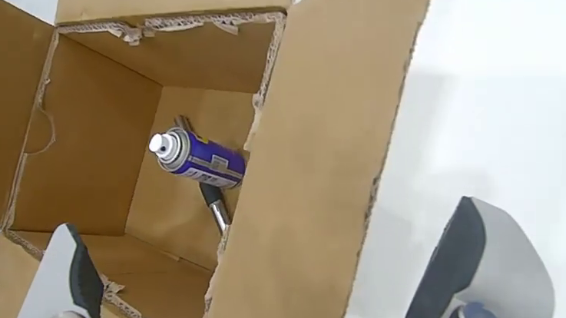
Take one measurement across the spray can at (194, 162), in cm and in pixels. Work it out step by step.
True span ≈ 4.1 cm
Endpoints: (188, 177), (205, 139)
Span in pixels = √((205 - 188)² + (177 - 139)²) = 42 px
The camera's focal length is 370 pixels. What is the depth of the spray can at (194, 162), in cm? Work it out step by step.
Depth = focal length × true span / span in pixels = 370 × 4.1 / 42 = 36.1 cm
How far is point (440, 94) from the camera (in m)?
0.331
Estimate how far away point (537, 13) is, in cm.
29.9
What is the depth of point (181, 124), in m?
0.466
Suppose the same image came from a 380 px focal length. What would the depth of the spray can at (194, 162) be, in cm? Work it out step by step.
Depth = focal length × true span / span in pixels = 380 × 4.1 / 42 = 37.1 cm
